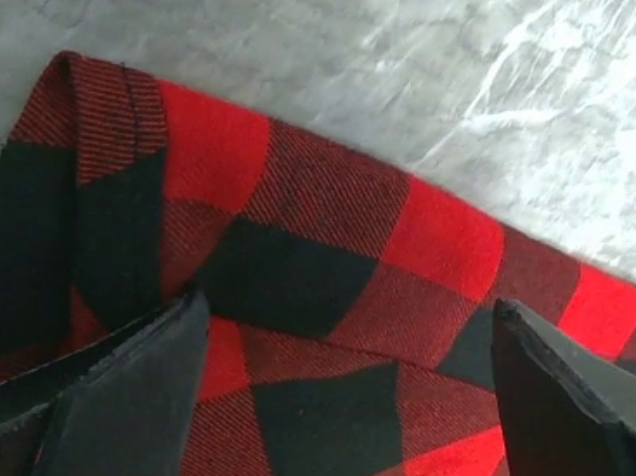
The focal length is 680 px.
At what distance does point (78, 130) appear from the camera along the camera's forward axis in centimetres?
11.8

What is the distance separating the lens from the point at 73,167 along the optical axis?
122 millimetres

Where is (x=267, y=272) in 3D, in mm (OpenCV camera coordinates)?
(-10, 7, 146)

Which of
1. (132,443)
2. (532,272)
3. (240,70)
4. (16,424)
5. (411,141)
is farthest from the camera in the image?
(532,272)

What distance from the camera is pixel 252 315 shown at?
0.498 ft

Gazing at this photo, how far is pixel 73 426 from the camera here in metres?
0.090

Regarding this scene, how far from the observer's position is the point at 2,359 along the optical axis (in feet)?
0.412

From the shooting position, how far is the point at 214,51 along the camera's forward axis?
0.425 ft

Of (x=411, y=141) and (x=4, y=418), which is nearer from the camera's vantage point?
(x=4, y=418)

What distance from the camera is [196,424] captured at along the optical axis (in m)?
0.155

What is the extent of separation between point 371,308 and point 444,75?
0.188 ft

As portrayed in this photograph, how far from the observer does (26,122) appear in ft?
0.383

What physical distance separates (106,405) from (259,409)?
66 millimetres

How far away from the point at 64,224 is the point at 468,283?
98 mm

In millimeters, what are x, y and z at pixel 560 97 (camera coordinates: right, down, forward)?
(63, -37, 171)

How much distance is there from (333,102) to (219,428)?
78 millimetres

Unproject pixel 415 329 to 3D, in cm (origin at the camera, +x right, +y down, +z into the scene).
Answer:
(2.5, 2.3, 17.2)

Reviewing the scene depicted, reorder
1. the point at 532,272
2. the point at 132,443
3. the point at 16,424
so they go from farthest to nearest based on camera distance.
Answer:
the point at 532,272
the point at 132,443
the point at 16,424

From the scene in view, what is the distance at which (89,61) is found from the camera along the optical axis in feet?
0.392

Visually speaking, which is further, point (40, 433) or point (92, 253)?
point (92, 253)

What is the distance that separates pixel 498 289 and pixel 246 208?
7.9 cm

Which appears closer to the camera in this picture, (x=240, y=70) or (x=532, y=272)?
(x=240, y=70)

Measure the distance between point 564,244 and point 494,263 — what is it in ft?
0.117
